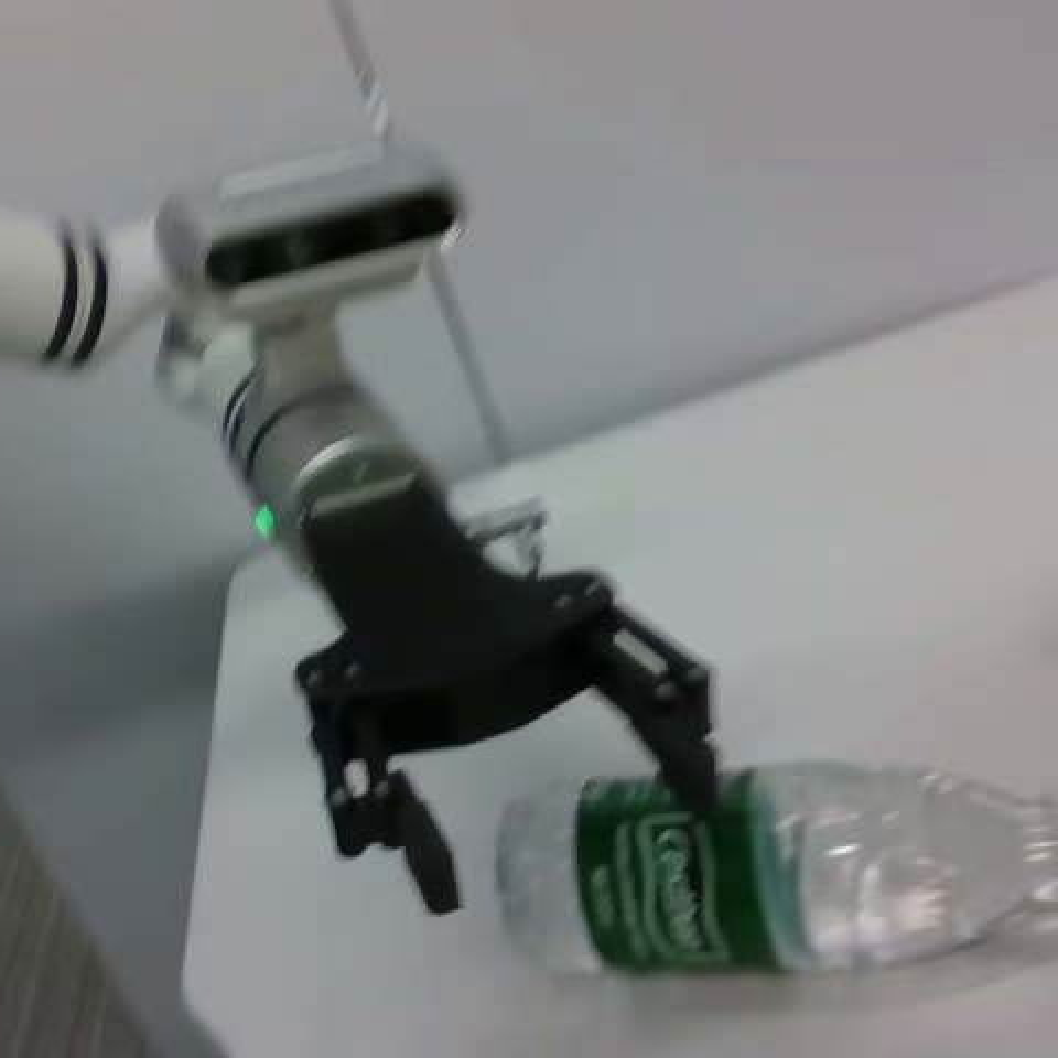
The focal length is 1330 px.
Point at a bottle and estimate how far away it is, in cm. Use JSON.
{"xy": [750, 889], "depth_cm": 38.2}
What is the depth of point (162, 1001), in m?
1.024
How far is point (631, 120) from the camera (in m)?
0.785
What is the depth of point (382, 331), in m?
0.839
